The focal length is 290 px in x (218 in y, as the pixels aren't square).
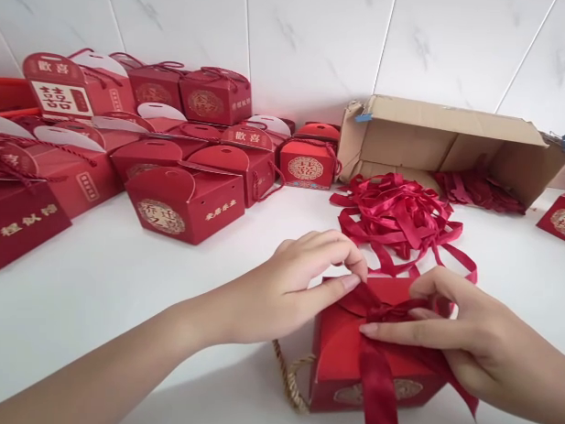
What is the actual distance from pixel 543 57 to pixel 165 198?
65.5cm

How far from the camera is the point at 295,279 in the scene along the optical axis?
209mm

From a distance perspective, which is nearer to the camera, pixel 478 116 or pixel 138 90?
pixel 478 116

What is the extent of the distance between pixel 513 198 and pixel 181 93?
667 mm

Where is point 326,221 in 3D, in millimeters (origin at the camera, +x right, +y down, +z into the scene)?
(70, 19, 461)

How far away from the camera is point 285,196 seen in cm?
51.2

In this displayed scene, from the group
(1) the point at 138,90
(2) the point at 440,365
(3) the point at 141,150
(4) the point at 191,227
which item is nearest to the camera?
(2) the point at 440,365

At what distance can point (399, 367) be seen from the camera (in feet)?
0.65

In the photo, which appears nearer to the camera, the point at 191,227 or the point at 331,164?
the point at 191,227

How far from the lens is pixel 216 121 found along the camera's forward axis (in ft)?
1.88

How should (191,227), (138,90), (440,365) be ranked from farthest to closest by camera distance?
1. (138,90)
2. (191,227)
3. (440,365)

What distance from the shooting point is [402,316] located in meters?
0.22

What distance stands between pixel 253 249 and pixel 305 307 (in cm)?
21.4

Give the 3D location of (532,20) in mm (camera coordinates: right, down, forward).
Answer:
(395, -408, 324)

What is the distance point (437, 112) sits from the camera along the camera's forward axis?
41.3 cm

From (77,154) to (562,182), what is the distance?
0.92 meters

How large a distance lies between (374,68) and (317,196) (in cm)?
33.8

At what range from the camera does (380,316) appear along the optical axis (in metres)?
0.22

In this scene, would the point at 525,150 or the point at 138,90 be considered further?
the point at 138,90

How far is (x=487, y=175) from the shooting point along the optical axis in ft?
1.71

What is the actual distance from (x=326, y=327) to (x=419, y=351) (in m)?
0.07

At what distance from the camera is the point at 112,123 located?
525mm

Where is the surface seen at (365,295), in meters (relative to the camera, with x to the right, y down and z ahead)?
(0.064, 0.083, 0.230)
